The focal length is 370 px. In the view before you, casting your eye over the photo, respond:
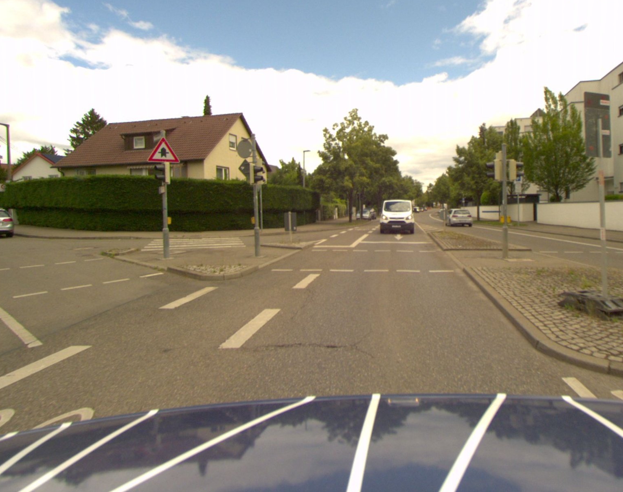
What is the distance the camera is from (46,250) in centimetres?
1644

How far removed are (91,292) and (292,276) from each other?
4041 millimetres

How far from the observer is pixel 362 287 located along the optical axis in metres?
7.71

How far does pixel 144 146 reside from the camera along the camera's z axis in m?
31.8

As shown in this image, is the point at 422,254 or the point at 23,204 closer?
the point at 422,254

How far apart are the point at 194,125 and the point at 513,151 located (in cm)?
3049

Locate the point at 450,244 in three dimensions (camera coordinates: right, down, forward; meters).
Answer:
(5.58, -0.04, 14.04)

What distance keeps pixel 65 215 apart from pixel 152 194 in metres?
6.37

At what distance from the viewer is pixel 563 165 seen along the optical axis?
2361 cm

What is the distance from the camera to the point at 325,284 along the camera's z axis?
8229 millimetres

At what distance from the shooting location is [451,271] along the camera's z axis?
891 cm

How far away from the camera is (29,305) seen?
310 inches

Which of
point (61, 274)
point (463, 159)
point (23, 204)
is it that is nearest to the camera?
point (61, 274)

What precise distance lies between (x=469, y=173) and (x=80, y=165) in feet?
109

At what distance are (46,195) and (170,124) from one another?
41.1 feet

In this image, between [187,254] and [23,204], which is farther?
[23,204]

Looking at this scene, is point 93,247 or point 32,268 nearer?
point 32,268

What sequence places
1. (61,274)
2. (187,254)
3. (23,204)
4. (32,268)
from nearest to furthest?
1. (61,274)
2. (32,268)
3. (187,254)
4. (23,204)

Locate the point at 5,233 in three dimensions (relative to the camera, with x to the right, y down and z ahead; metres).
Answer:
(-14.23, -0.75, 20.73)

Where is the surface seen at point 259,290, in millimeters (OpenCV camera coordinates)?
(-956, 876, 7990)

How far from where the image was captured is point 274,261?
11716 millimetres

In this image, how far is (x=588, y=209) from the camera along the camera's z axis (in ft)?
64.0

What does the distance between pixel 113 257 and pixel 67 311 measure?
6.13m
